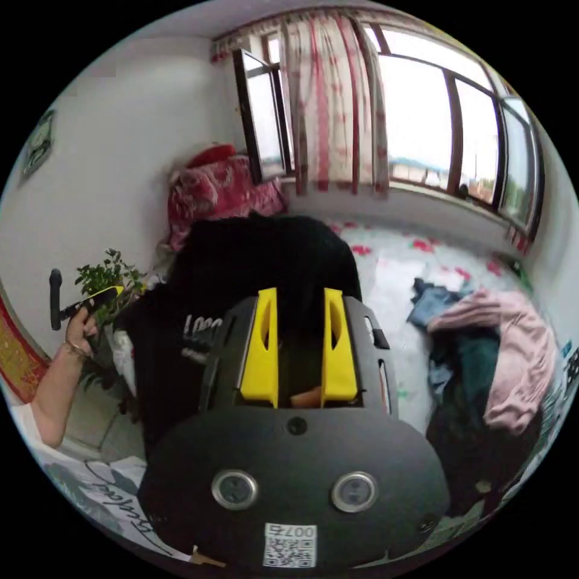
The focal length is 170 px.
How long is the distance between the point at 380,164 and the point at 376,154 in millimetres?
107

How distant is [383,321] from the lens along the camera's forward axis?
0.67 metres

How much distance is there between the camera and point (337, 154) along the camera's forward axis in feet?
3.89

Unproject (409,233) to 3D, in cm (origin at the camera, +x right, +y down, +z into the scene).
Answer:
(110.0, -55.3, 124.6)

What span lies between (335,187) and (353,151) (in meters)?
0.40

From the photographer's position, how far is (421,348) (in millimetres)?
542

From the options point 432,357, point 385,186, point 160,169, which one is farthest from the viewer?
point 385,186

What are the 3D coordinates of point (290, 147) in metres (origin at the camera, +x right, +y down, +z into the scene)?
(0.022, -1.661, 1.489)

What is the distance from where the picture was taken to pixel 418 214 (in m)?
1.25

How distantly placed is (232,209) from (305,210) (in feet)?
2.72

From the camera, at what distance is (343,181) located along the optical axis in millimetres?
1342

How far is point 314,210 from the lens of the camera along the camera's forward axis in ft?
5.36

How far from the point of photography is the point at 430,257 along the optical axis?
97.7cm

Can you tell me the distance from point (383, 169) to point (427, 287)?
112.5 cm

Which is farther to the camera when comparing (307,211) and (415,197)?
(307,211)

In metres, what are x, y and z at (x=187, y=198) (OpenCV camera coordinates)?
(-0.747, -0.710, 1.001)

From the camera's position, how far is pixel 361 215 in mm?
1490

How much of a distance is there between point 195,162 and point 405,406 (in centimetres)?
183.5

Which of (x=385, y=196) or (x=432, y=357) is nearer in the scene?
(x=432, y=357)

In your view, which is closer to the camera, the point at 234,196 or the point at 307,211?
the point at 234,196

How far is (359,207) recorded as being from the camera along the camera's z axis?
1.45m

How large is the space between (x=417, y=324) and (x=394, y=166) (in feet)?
5.39

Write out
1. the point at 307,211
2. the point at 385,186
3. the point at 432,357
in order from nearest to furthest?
1. the point at 432,357
2. the point at 385,186
3. the point at 307,211
